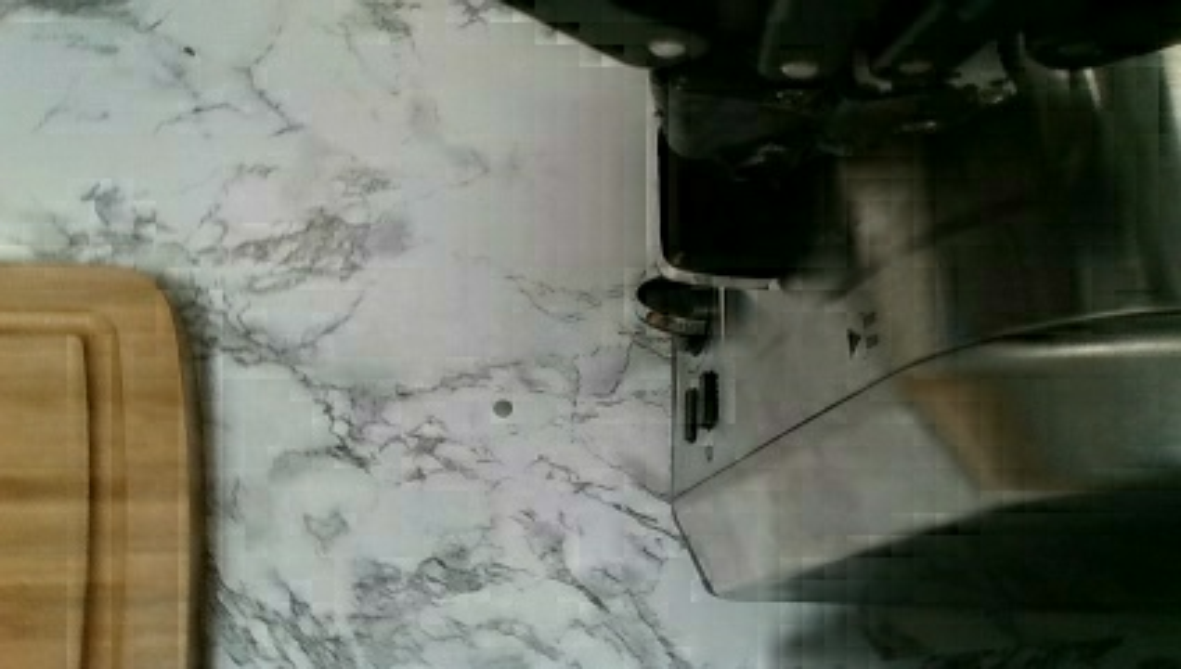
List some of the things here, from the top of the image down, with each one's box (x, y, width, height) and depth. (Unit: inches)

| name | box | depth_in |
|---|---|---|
| stainless steel toaster | [649, 47, 532, 563] | 5.4 |
| wooden cutting board | [0, 265, 201, 404] | 9.5 |

